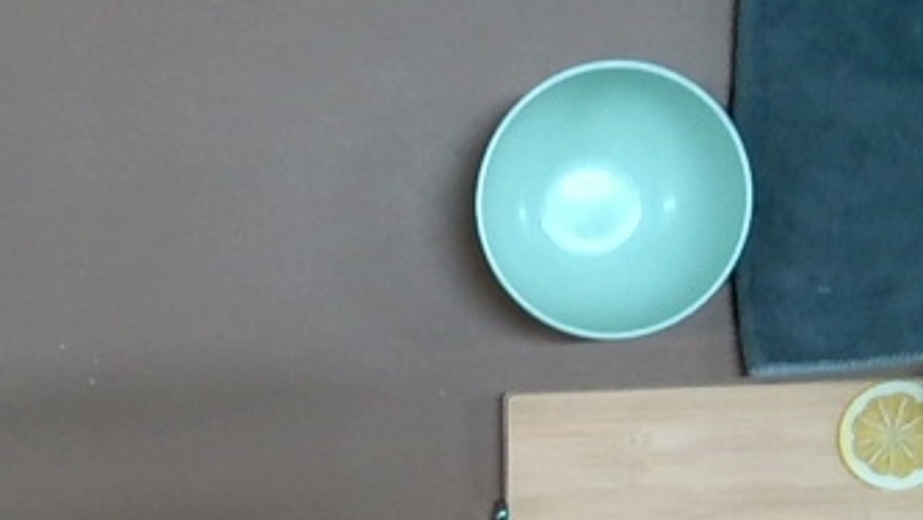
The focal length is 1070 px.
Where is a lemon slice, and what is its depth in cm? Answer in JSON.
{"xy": [896, 432], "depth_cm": 56.3}
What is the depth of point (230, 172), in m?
0.58
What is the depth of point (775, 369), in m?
0.57
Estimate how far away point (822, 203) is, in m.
0.56
